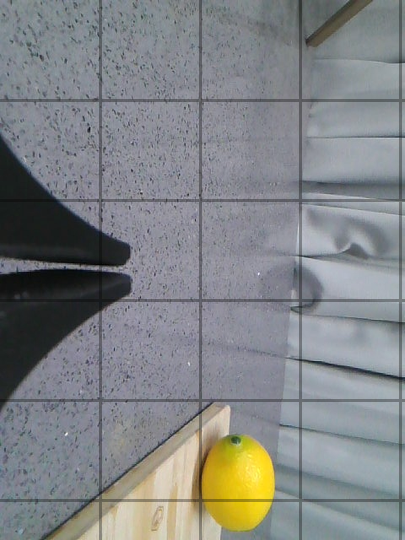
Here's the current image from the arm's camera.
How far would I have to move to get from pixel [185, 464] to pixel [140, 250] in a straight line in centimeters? 18.3
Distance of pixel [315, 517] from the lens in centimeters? 71.7
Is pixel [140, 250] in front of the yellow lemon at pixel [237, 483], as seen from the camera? yes
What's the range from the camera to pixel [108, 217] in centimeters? 24.9
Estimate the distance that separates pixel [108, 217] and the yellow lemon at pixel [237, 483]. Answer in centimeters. 24.3
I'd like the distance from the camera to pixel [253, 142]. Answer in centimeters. 47.2
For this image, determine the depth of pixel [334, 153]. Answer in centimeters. 69.8
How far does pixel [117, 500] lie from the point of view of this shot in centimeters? 26.1
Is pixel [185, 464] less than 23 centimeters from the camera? no
